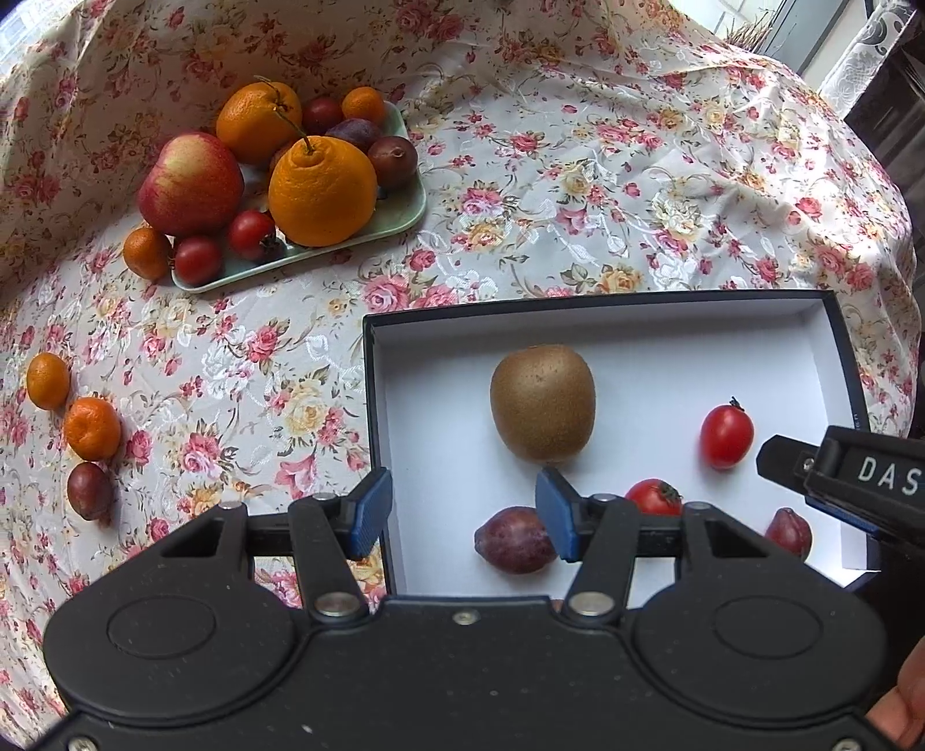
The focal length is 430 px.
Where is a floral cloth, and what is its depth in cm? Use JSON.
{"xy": [599, 147], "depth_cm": 29.9}
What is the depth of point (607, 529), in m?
0.085
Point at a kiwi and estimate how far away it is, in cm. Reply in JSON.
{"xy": [541, 387], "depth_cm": 19.7}
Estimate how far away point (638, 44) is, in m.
0.339
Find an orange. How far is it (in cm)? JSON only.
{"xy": [322, 183], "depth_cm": 21.3}
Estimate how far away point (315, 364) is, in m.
0.242
